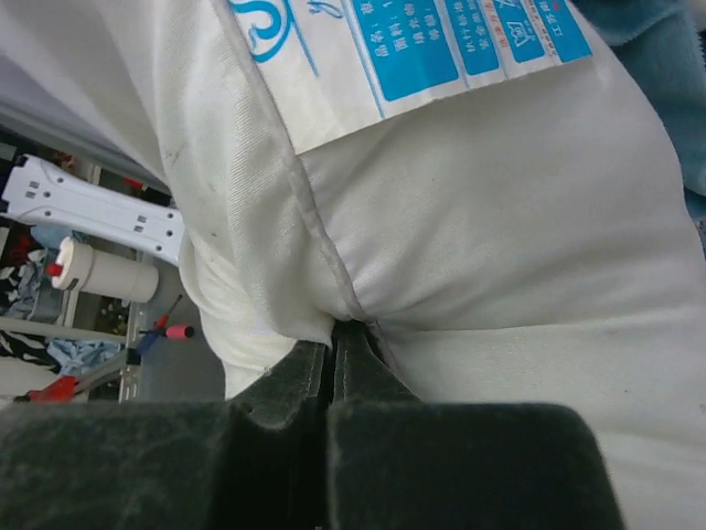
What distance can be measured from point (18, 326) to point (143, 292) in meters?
1.367

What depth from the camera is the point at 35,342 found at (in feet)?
6.209

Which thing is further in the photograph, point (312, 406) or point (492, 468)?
point (312, 406)

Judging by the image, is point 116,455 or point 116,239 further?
point 116,239

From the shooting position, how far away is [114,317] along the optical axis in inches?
88.37

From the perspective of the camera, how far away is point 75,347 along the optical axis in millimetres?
1946

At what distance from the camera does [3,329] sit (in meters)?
1.744

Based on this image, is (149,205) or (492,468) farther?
(149,205)

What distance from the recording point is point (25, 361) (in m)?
1.947

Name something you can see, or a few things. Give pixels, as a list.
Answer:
- printed label (419, 45)

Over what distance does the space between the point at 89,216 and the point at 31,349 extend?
76.89 inches

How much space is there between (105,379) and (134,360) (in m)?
0.133

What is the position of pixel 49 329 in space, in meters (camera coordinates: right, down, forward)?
(-1.323, 0.264, 1.838)

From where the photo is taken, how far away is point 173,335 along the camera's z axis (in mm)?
717

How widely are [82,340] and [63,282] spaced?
57.54 inches

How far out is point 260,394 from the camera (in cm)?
7.9

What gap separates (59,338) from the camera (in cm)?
192.1

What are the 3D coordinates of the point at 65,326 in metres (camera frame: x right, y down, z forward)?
(-1.282, 0.256, 1.884)
